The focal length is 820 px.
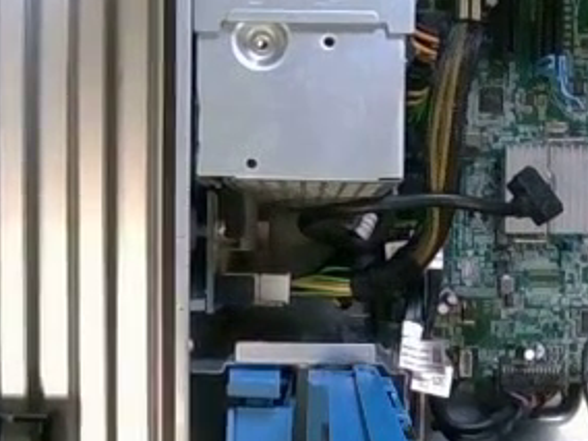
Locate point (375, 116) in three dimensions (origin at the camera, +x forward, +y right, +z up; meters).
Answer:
(0.249, 0.025, 0.031)

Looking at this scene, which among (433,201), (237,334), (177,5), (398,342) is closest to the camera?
(177,5)

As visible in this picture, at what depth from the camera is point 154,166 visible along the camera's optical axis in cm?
41.8

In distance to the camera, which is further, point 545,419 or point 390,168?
point 545,419

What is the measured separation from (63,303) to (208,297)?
0.174 m

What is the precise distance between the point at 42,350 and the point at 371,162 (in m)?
0.242

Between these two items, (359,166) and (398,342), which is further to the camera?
(398,342)

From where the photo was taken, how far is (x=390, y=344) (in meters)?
0.342

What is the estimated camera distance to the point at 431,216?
318 mm

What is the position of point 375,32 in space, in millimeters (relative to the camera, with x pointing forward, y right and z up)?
(250, 25, 56)

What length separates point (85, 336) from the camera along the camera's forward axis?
41.5cm

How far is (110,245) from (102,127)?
59 mm

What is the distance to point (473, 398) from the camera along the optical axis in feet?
1.294

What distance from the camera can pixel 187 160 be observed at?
0.246 meters

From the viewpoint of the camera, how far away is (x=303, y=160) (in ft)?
0.816

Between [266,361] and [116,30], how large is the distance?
0.756ft

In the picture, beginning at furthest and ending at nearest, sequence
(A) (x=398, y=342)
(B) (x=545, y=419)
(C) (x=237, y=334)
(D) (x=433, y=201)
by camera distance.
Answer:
1. (B) (x=545, y=419)
2. (A) (x=398, y=342)
3. (D) (x=433, y=201)
4. (C) (x=237, y=334)

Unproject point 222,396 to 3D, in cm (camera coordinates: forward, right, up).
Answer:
(26.2, -2.3, -5.8)

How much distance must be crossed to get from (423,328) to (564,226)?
98 mm

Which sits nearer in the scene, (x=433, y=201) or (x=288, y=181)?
(x=288, y=181)

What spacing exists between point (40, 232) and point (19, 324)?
0.157 ft

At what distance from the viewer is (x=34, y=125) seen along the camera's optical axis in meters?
0.420

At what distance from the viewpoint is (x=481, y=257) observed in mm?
397
